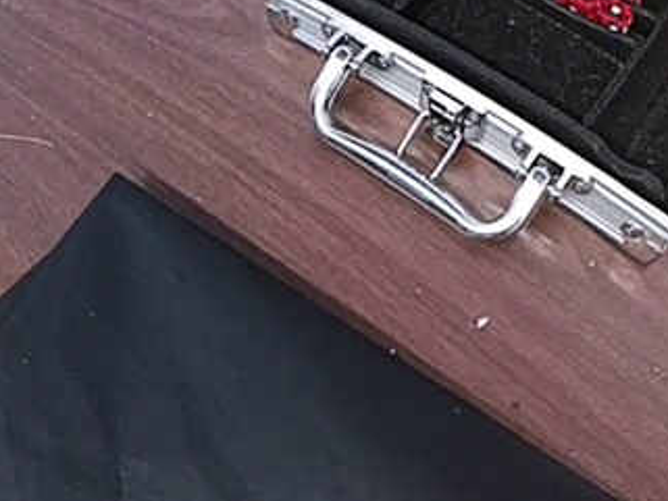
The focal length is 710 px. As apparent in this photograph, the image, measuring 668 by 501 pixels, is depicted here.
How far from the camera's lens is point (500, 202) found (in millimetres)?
285

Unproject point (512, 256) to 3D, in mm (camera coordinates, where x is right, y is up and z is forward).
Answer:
(71, -2, 275)

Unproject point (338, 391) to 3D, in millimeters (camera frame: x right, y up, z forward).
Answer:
(2, -49, 244)

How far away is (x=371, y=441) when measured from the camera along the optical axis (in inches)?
9.34

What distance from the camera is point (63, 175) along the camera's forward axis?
295mm

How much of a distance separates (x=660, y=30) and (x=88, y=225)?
27.2 cm

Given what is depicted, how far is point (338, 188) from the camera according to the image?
289 millimetres

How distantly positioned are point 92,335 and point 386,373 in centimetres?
10.7

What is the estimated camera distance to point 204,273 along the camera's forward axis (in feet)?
0.848

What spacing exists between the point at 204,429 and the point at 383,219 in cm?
10.8

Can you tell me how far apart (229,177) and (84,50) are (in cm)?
11.1

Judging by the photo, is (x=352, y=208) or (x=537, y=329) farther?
(x=352, y=208)

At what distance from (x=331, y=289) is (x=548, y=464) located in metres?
0.103

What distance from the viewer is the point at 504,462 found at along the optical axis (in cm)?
23.4

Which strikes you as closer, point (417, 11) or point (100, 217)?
point (100, 217)

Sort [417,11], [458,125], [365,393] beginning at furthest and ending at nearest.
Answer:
[417,11], [458,125], [365,393]

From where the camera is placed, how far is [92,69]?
321mm

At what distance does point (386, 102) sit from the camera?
30.7 centimetres

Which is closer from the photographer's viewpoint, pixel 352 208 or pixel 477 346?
pixel 477 346

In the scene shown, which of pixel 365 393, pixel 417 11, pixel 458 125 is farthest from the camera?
pixel 417 11

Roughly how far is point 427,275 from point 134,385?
118 mm

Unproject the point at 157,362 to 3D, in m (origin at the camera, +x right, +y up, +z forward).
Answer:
(-0.063, -0.040, 0.245)

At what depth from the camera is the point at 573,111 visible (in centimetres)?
29.6
